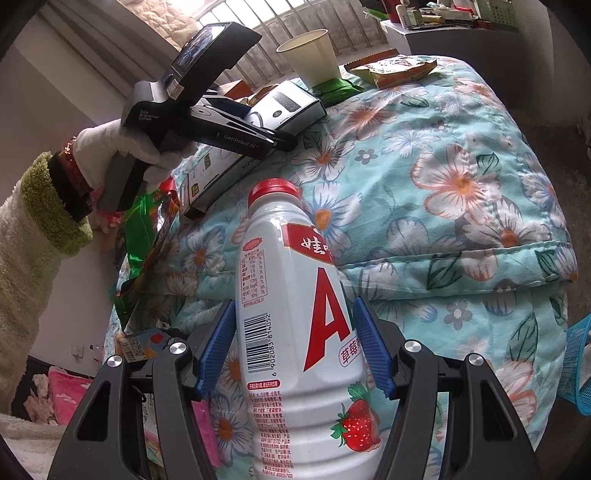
Operator: What's the distance from my viewpoint to the bottle at (x=297, y=328)? (Unit: cm) No need to be exact.
Robot: 9
Operator: What's the camera depth reading for the surface at (x=267, y=400)? (Unit: cm) No need to be exact.
Robot: 8
Operator: What distance separates the surface at (x=227, y=131) from the camera? (Unit: cm) No need to be exact.
Robot: 17
Operator: between the surface at (x=452, y=110) and the surface at (x=314, y=77) which is further from camera
Robot: surface at (x=314, y=77)
